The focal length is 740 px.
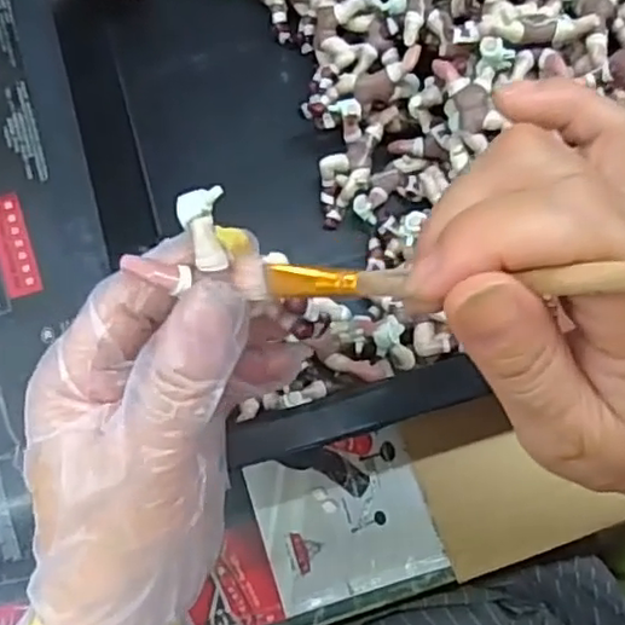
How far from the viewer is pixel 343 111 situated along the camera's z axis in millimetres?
367

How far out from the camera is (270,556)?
1.201 feet

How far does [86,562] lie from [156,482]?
3.3 cm

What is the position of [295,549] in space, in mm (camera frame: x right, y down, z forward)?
(-7, 120, 367)

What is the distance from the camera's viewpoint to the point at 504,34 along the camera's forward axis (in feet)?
1.087

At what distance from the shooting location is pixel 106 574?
0.737 ft

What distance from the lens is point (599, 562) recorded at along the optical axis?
1.588ft

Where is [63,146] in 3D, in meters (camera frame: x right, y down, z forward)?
(-0.101, -0.067, 0.319)

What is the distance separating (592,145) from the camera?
0.198 m

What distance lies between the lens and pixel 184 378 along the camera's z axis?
0.720 feet

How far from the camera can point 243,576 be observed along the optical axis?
14.40 inches

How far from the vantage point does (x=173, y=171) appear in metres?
0.412

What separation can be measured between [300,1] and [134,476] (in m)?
0.289

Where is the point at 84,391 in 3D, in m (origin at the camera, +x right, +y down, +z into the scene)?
(-0.068, 0.025, 0.230)
